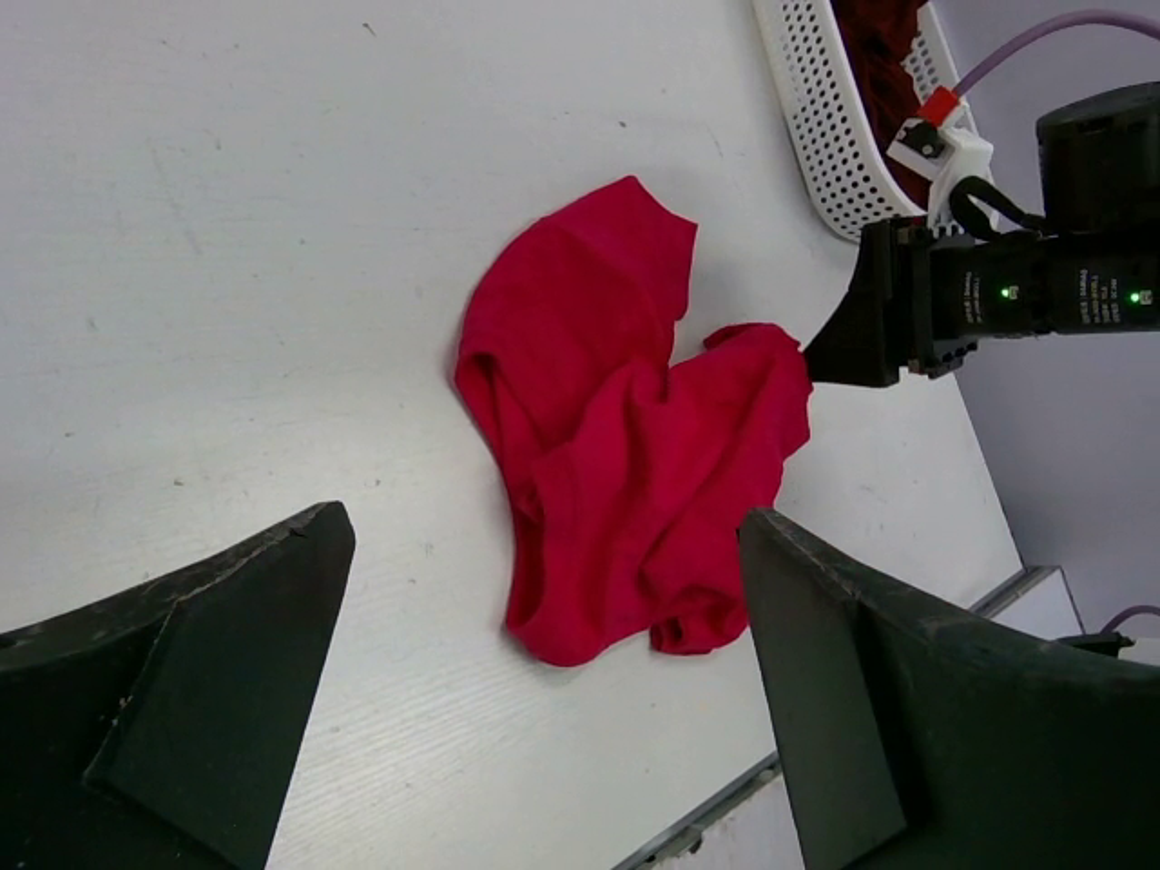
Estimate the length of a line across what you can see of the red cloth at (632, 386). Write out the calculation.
Physical span ≈ 32.3 cm
Endpoints: (592, 192), (689, 654)
Span in the image = √((689 − 592)² + (654 − 192)²) = 472 px
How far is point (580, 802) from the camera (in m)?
0.398
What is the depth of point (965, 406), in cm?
77.0
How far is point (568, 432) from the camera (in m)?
0.438
